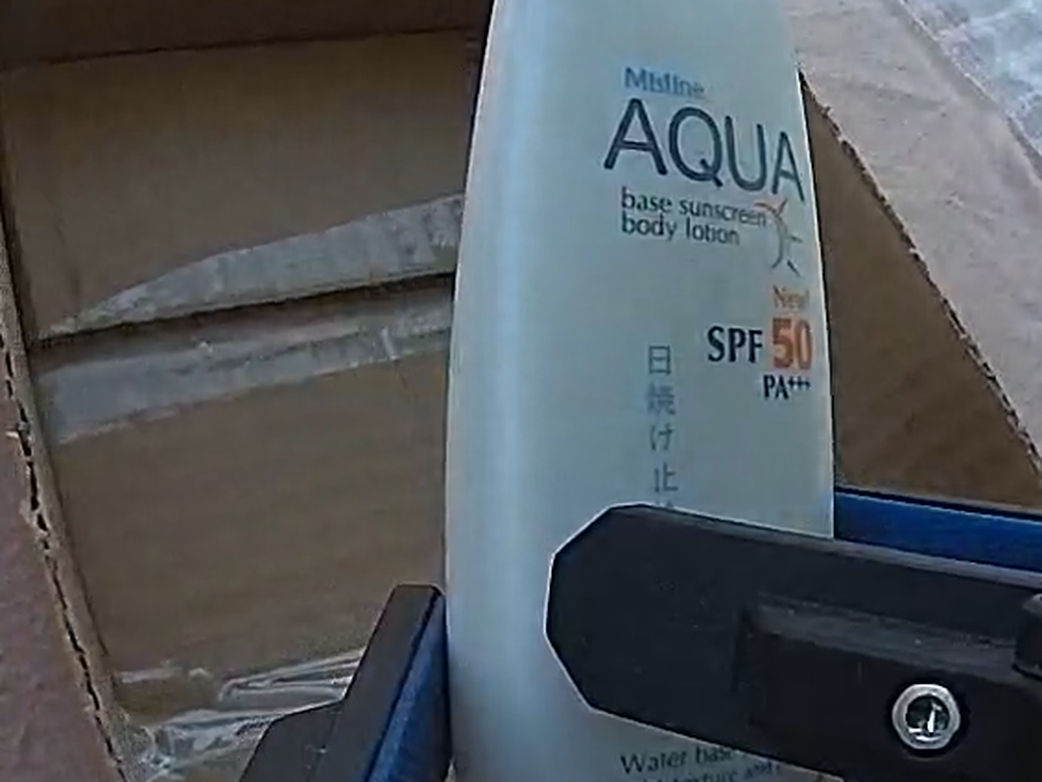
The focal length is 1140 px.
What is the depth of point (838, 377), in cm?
24.9
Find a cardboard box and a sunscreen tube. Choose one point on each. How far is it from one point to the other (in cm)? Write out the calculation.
Cardboard box: pixel (224, 39), depth ≈ 26.4 cm
Sunscreen tube: pixel (642, 255), depth ≈ 11.3 cm
Difference in the image plane ≈ 12.2 cm
Depth difference = 26.4 − 11.3 = 15.1 cm
Straight-line distance = √(difference in the image plane² + depth difference²) = √(12.2² + 15.1²) = 19.4 cm
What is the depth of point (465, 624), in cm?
10.8
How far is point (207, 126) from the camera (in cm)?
25.1
